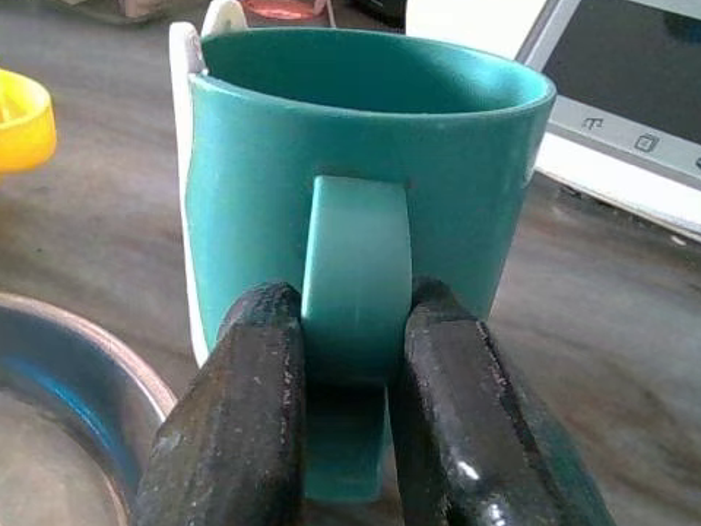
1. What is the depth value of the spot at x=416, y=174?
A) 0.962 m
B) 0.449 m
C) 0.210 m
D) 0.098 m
D) 0.098 m
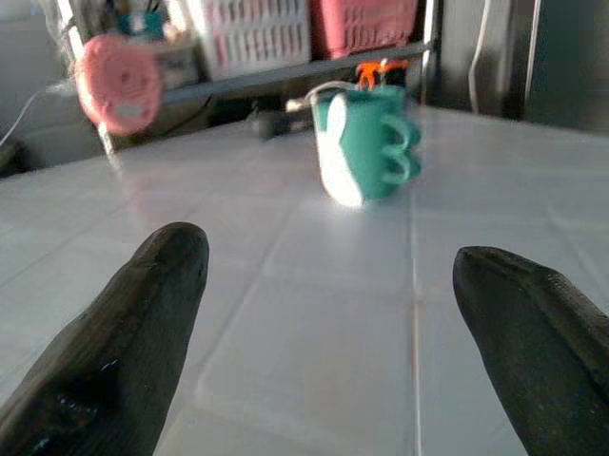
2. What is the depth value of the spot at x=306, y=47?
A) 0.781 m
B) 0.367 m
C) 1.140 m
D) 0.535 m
A) 0.781 m
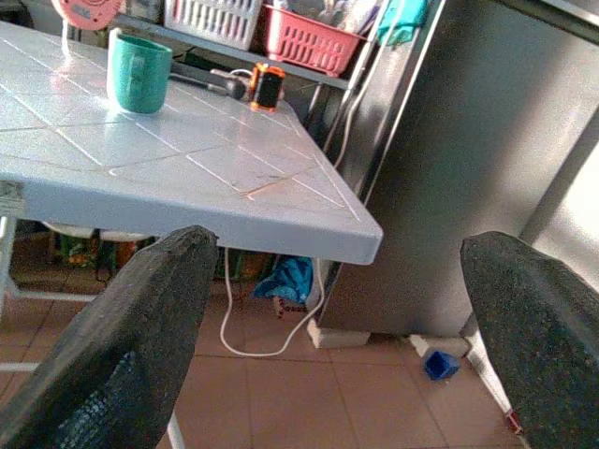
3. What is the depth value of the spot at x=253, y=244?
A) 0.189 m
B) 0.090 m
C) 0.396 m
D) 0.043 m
C) 0.396 m
